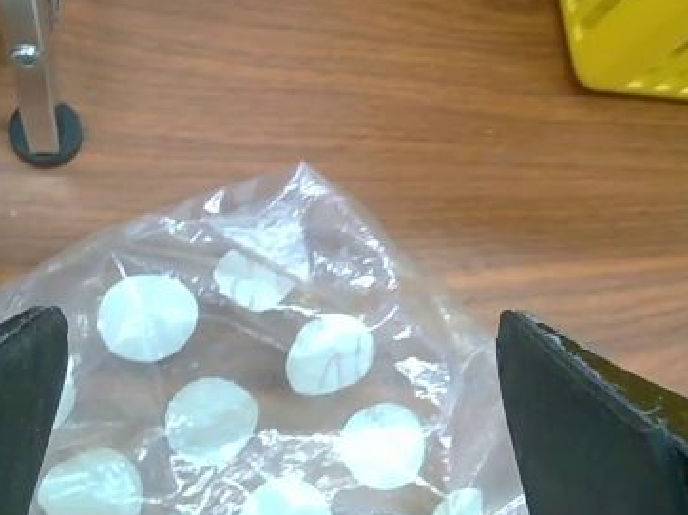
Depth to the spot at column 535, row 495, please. 124 millimeters
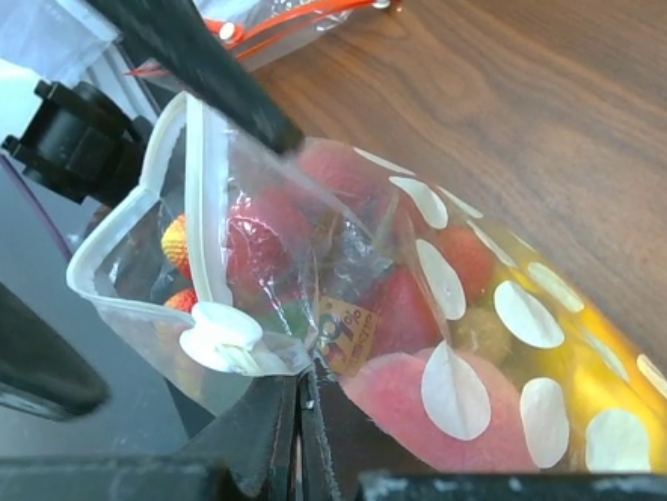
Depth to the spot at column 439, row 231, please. 219 millimeters
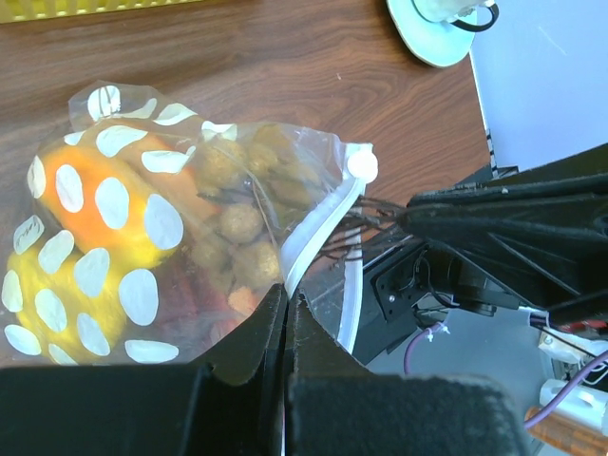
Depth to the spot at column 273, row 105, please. 404 millimeters
